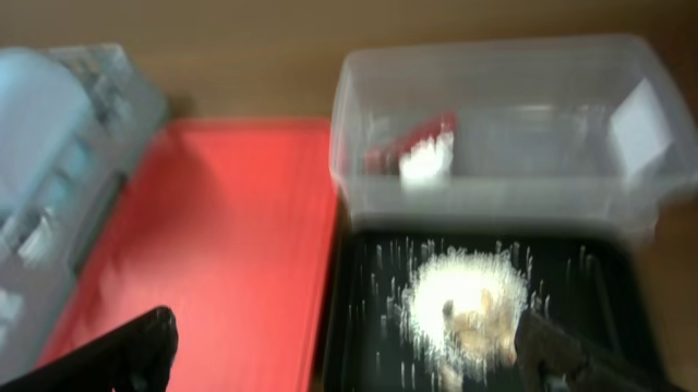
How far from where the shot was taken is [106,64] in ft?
1.76

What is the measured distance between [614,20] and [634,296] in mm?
446

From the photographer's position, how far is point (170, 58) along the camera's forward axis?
2.169 feet

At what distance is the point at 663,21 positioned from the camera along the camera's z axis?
51.0cm

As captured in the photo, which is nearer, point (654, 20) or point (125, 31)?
point (654, 20)

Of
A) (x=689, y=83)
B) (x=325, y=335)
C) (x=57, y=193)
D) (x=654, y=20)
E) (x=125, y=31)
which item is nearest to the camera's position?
(x=325, y=335)

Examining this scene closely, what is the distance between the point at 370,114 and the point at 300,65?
0.600 ft

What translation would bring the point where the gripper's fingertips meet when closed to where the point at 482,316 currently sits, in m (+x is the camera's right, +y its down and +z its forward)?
(0.131, 0.081, 0.241)

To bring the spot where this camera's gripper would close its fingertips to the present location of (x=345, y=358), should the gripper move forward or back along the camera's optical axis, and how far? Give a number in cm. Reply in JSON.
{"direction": "forward", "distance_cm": 24.7}

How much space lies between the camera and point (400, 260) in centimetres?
38.5

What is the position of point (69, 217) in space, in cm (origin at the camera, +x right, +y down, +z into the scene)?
(-33.4, 2.7, 42.3)

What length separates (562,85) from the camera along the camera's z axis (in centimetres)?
41.5

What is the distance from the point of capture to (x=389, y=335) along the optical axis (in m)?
0.35

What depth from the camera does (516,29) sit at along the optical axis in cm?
55.0

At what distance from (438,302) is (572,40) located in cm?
31.3

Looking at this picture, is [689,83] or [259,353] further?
[689,83]

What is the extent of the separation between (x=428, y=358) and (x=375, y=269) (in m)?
0.10

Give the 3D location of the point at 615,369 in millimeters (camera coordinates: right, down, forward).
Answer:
(48, 31, 62)

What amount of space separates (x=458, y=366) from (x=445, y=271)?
90 millimetres

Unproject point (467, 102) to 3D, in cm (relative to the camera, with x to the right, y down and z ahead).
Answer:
(15.8, -12.0, 45.8)

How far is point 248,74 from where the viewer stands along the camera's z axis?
0.60 meters

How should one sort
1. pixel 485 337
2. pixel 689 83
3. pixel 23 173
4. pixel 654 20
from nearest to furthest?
pixel 485 337, pixel 23 173, pixel 689 83, pixel 654 20

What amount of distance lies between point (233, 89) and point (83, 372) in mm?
576

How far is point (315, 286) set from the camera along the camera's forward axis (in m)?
0.38

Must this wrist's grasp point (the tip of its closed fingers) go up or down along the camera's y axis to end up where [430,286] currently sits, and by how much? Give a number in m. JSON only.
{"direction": "down", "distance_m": 0.060}

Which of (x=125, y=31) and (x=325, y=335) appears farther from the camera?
(x=125, y=31)

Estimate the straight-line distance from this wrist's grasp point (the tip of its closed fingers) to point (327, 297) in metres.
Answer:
0.29
